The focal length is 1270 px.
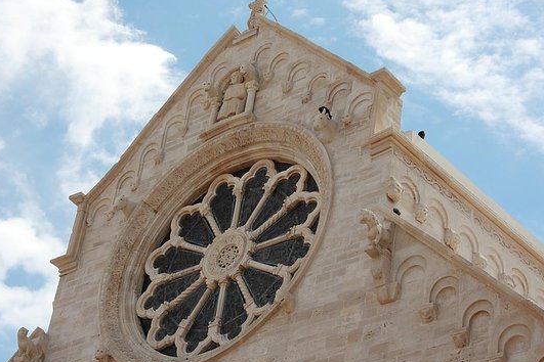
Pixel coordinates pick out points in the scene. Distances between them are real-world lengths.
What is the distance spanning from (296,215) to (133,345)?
352cm

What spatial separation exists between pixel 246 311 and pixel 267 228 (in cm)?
175

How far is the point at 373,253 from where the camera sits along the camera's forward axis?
60.6 ft

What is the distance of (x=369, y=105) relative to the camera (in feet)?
69.2

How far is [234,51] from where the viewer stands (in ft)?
81.5

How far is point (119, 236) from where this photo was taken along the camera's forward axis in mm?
23266

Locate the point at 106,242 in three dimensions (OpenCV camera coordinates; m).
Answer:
(-3.06, 1.14, 23.43)

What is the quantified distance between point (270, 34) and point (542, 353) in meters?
10.4

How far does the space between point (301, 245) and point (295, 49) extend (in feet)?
14.9

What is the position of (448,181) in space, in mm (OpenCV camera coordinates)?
(2857, 8, 20684)

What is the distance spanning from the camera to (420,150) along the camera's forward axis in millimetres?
20423

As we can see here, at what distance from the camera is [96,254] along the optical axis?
23368 mm

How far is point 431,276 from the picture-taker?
17.8m

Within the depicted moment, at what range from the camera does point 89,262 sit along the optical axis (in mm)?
23335

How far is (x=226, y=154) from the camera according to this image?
23.1 metres

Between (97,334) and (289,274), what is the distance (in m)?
3.87

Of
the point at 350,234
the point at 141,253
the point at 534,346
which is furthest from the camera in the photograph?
the point at 141,253

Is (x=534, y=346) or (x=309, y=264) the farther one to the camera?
(x=309, y=264)

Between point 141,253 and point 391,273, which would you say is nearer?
point 391,273

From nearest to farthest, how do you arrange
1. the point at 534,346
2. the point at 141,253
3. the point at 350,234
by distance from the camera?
the point at 534,346
the point at 350,234
the point at 141,253

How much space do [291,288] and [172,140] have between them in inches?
231

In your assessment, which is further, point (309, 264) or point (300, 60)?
point (300, 60)

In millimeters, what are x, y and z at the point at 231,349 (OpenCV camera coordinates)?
(-629, 2586, 19516)
